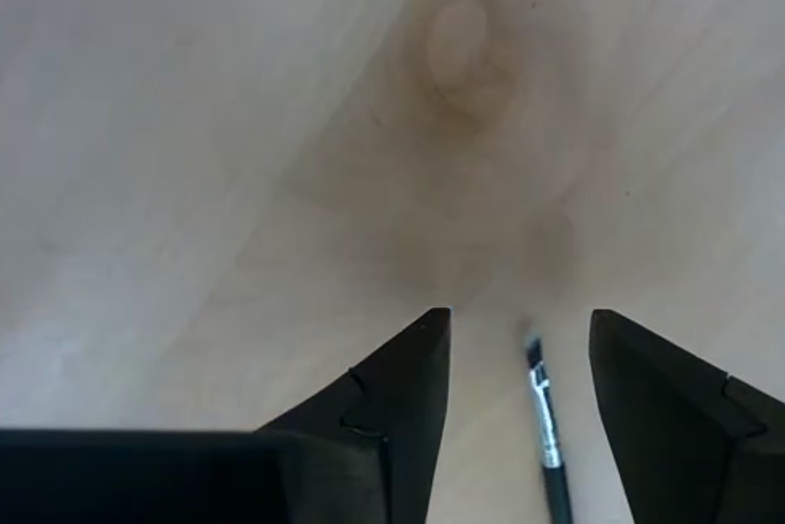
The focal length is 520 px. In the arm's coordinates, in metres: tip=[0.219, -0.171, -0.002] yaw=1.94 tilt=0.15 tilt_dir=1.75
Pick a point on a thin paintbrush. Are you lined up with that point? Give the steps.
Thin paintbrush: at (545, 419)
Where the gripper would land: (511, 313)
Gap right in the image ≈ 0.010 m
Gap up in the image ≈ -0.030 m
Image right, in the arm's axes = (cos(yaw), sin(yaw)) = (cos(1.94), sin(1.94)) = (-0.361, 0.933)
Image up, in the arm's axes = (-sin(yaw), cos(yaw)) = (-0.933, -0.361)
Move = gap right × image right + gap up × image up = 0.010 × (-0.361, 0.933) + (-0.030) × (-0.933, -0.361) = (0.024, 0.020) m
New position = tip + move = (0.219, -0.171) + (0.024, 0.020) = (0.243, -0.151) m
Distance to move = √(0.024² + 0.020²) = 0.031 m
Lined up (within 0.02 m)? 0.031 ≥ 0.02, so no
